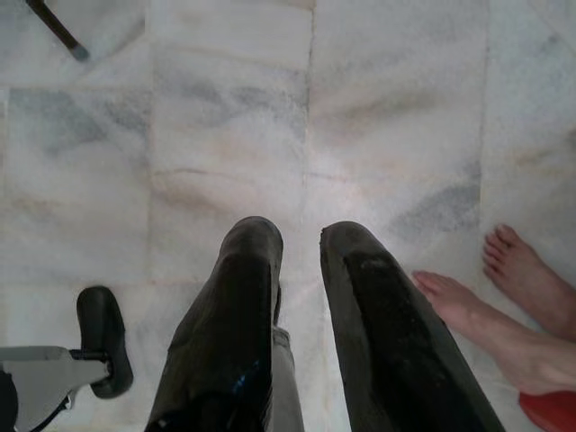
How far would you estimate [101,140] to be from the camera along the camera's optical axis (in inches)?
26.10

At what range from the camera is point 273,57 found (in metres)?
0.663

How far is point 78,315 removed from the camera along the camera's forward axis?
2.122ft

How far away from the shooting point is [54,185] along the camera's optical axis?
66.4 centimetres

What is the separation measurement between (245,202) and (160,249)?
6.91 inches

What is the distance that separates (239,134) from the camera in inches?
25.97

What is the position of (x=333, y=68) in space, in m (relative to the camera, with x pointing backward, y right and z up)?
(-0.663, 0.086, 0.266)

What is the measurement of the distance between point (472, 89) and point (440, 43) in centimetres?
10.3

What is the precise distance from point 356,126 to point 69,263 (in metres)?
0.580

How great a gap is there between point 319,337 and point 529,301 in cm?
38.7

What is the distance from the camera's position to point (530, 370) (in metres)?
0.548

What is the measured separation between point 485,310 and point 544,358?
9.7cm

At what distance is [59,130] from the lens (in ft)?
2.183

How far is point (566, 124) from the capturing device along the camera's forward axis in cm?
66.1

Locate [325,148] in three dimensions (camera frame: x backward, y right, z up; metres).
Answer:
(-0.662, 0.071, 0.120)

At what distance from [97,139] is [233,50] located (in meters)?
0.298

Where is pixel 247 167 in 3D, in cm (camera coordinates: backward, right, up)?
(-65.8, -7.2, 8.3)

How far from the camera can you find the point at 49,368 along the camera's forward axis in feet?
1.466
